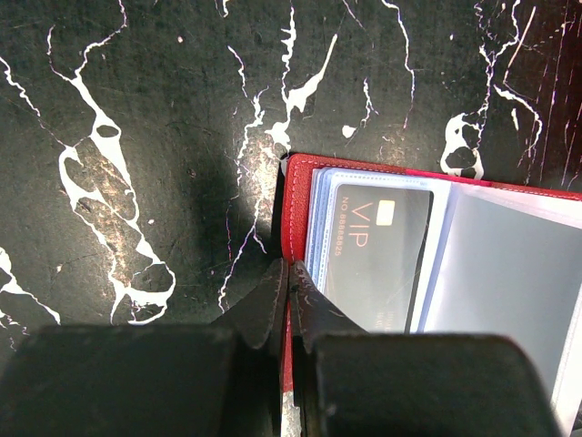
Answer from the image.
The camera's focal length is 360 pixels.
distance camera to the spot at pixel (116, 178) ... 5.4 inches
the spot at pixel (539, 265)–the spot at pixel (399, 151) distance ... 3.0 inches
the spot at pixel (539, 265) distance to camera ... 5.8 inches
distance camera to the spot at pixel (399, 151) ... 6.5 inches
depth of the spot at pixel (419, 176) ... 6.7 inches
